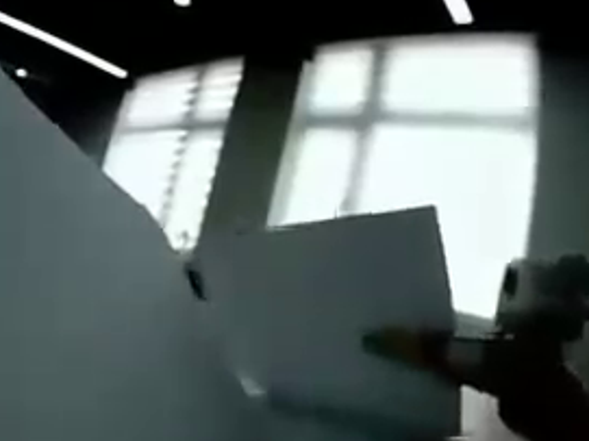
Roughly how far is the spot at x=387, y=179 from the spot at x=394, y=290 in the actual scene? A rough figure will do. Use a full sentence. The estimated distance from the spot at x=394, y=290 to the spot at x=387, y=179 is 2.6 m.
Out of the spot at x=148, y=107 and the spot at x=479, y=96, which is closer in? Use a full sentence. Between the spot at x=148, y=107 and the spot at x=479, y=96, the one closer to the camera is the spot at x=479, y=96.
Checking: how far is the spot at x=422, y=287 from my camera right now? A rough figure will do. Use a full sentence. The distance between the lens and the spot at x=422, y=287 is 0.4 m.
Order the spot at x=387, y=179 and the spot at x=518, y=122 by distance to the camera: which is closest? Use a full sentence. Between the spot at x=387, y=179 and the spot at x=518, y=122, the one closer to the camera is the spot at x=518, y=122.
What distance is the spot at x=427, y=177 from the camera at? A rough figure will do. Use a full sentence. Measured from the camera, the spot at x=427, y=177 is 2.8 m away.
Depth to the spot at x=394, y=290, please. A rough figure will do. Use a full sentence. The range from the camera to the spot at x=394, y=290 is 0.4 m.
